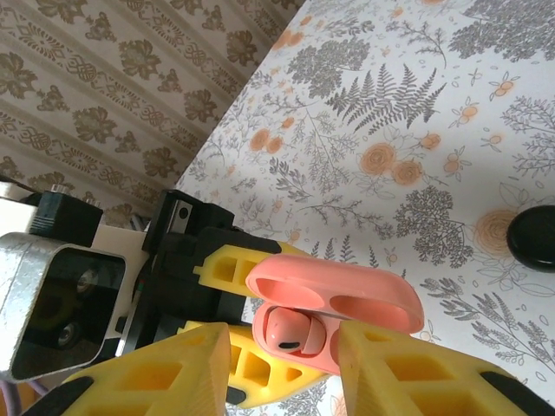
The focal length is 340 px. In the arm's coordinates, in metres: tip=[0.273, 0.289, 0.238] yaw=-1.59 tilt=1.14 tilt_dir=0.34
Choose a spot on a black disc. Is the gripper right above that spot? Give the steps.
Black disc: pixel (533, 238)
Where the gripper would land: (471, 388)
Error right in the image ≈ 0.073 m
Error up in the image ≈ 0.088 m
Image right, in the arm's axes = (cos(yaw), sin(yaw)) = (cos(-1.59), sin(-1.59)) = (-0.019, -1.000)
Image up, in the arm's axes = (-sin(yaw), cos(yaw)) = (1.000, -0.019)
Move = error right × image right + error up × image up = 0.073 × (-0.019, -1.000) + 0.088 × (1.000, -0.019) = (0.087, -0.075) m
Target = tip + move = (0.273, 0.289) + (0.087, -0.075) = (0.360, 0.214) m
Length of the move = √(0.087² + (-0.075)²) = 0.115 m
Lined up (within 0.02 m)? 0.115 ≥ 0.02, so no
